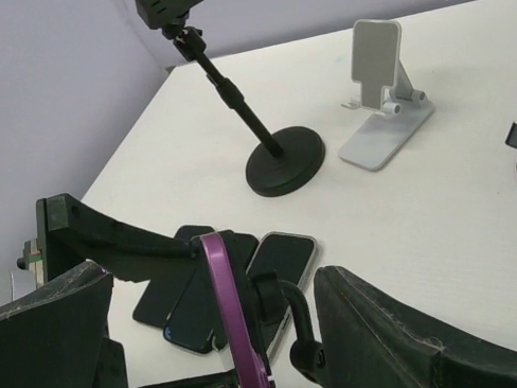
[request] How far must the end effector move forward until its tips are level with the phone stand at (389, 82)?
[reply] 33.7 cm ahead.
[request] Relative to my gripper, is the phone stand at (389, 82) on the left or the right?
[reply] Should be right.
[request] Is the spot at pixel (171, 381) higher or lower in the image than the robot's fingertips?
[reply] The spot at pixel (171, 381) is lower in the image.
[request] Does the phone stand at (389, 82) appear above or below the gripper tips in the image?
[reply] The phone stand at (389, 82) appears above the gripper tips in the image.
